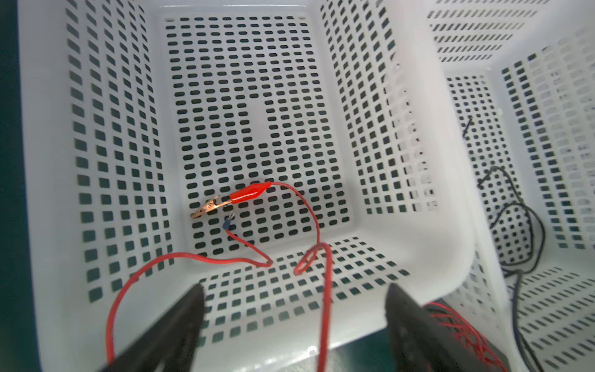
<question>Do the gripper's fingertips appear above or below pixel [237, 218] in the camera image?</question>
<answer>Below.</answer>
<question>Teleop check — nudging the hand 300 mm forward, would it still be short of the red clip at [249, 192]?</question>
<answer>No.</answer>
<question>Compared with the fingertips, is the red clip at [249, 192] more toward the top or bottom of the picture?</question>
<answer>Top.</answer>
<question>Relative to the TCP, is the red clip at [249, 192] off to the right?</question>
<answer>No.</answer>
